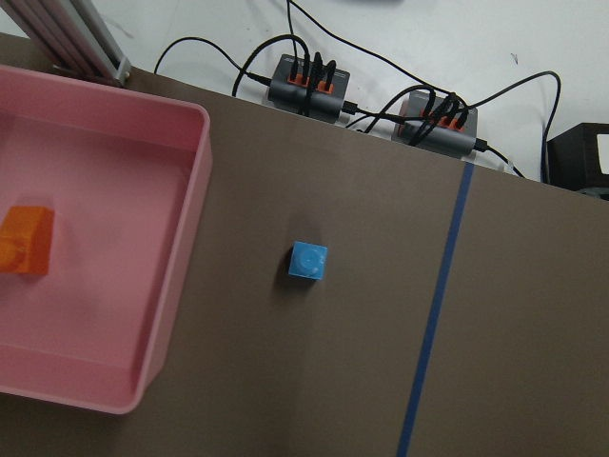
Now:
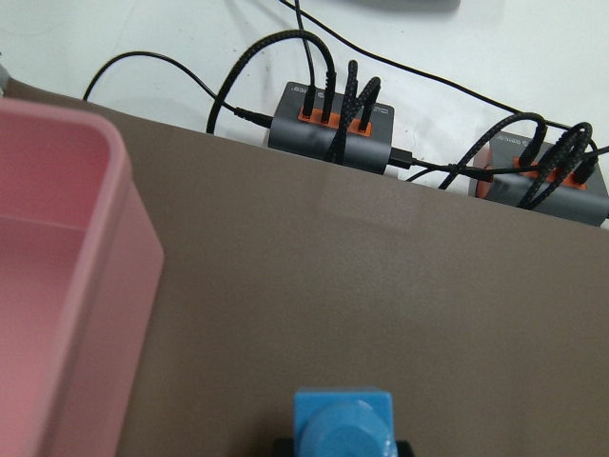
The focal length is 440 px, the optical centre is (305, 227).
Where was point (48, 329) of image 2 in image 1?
[161, 194]
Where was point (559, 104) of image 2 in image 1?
[465, 71]
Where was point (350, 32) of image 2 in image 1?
[327, 16]
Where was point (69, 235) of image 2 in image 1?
[168, 150]
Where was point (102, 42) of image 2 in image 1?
[161, 21]
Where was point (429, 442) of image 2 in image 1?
[337, 251]
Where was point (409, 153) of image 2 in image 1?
[355, 105]
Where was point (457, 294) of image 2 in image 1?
[358, 186]
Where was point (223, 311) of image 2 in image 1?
[242, 189]
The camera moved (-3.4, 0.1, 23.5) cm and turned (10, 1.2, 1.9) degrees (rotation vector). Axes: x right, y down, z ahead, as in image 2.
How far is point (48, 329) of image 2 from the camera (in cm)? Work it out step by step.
Match in image 1: (161, 194)
Lens distortion: small
Corrected for the turn = (161, 194) rotated by (-10, -1.2, -1.9) degrees = (150, 276)
Disparity in x = 150 - 48 = 102 px
Pixels from centre = 150 - 305 = -155 px
Depth = (focal length * move right - pixels from centre * move ahead) / disparity = (440 * (-3.4) - (-155) * 23.5) / 102 = (-1496 - (-3642.5)) / 102 = 2146.5 / 102 = 21.0 cm
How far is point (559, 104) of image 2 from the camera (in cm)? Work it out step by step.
Match in image 1: (465, 71)
Lens distortion: small
Corrected for the turn = (465, 71) rotated by (-10, -1.2, -1.9) degrees = (444, 149)
Disparity in x = 444 - 559 = -115 px
Pixels from centre = 444 - 305 = 139 px
Depth = (focal length * move right - pixels from centre * move ahead) / disparity = (440 * (-3.4) - 139 * 23.5) / (-115) = (-1496 - 3266.5) / (-115) = -4762.5 / (-115) = 41.4 cm
